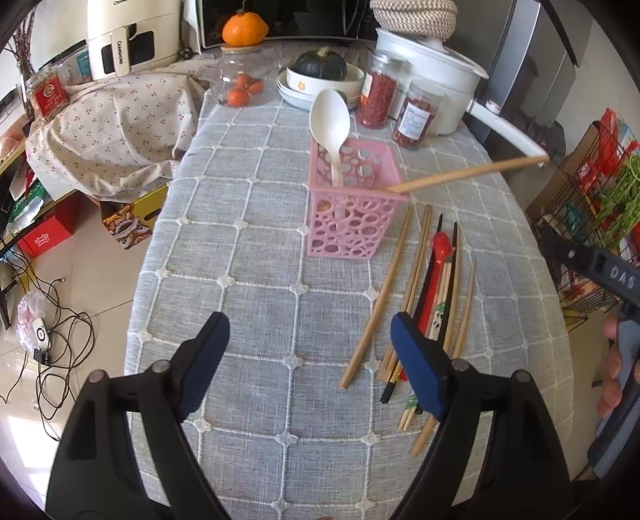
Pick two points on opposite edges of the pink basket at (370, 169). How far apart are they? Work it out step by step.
Physical size ≈ 7.3 cm
Edge pixels: (311, 198), (408, 199)
Apparent size = √((408 − 311)² + (199 − 198)²) = 97 px
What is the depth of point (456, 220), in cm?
30.3
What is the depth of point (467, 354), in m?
0.204
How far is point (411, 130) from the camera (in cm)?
34.4
